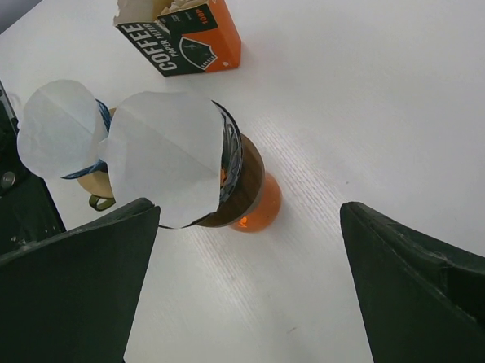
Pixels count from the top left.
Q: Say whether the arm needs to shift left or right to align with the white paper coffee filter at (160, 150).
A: left
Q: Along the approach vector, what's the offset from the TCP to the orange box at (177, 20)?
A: 325 millimetres
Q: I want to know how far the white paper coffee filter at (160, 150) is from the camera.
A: 233 millimetres
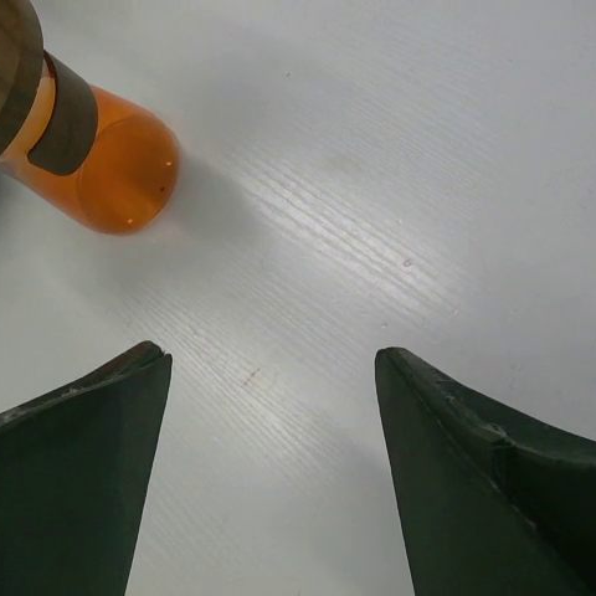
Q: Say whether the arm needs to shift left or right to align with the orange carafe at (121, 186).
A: left
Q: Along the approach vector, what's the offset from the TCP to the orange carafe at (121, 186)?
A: 154 millimetres
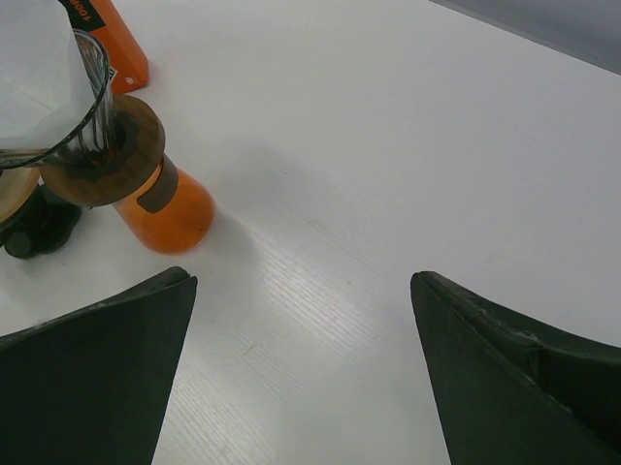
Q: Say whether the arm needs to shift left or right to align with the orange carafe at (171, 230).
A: left
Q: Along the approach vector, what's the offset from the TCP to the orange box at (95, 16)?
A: 369 millimetres
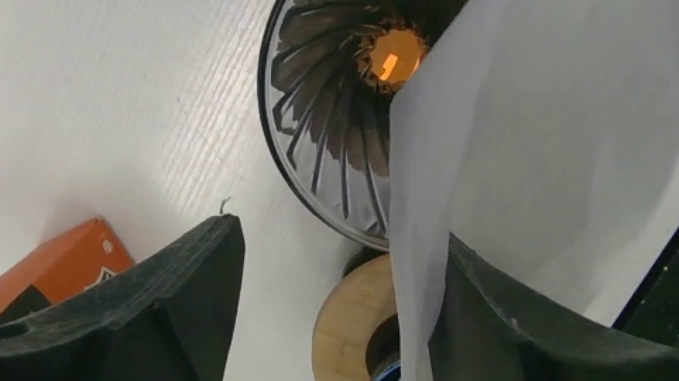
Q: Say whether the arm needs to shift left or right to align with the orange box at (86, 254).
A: left
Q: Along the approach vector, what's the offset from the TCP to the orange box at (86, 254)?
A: 88 millimetres
